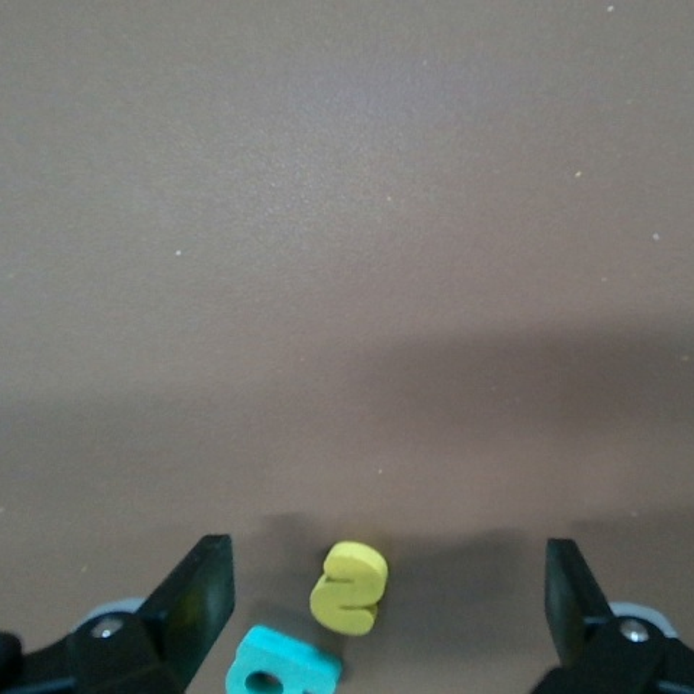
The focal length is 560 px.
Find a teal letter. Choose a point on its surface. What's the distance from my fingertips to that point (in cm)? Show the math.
Where the fingertips would meet: at (394, 553), depth ≈ 16.4 cm
Teal letter: at (282, 665), depth ≈ 16.7 cm
Ahead = object depth − fingertip depth = 16.7 − 16.4 = 0.3 cm
Right of the fingertips ≈ -3.4 cm
Down from the fingertips ≈ 3.5 cm
Straight-line distance = √(ahead² + right² + down²) = √(0.3² + (-3.4)² + 3.5²) = 4.9 cm
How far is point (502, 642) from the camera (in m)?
0.17
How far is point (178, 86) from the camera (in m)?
0.15
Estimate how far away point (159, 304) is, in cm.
16.3
